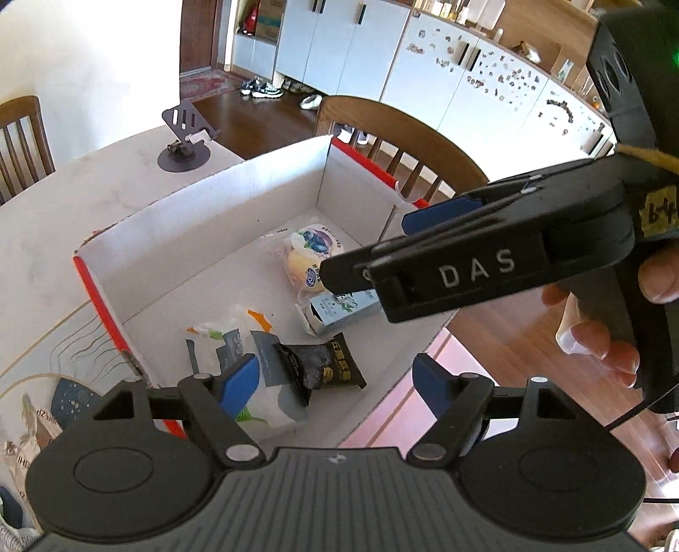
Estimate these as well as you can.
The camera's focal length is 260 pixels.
For the surface at (391,226) versus the surface at (236,447), closer to the camera is the surface at (236,447).
The estimated depth of the surface at (149,417) from the camera is 60mm.
Comparing the surface at (551,404) with the surface at (146,349), the object at greater depth is the surface at (146,349).
The actual distance between the surface at (192,402) and the surface at (391,226) is close to 279mm.
The image puts the surface at (192,402) at a depth of 72mm.
From the viewpoint of this photo, the surface at (467,420) is 63mm away.
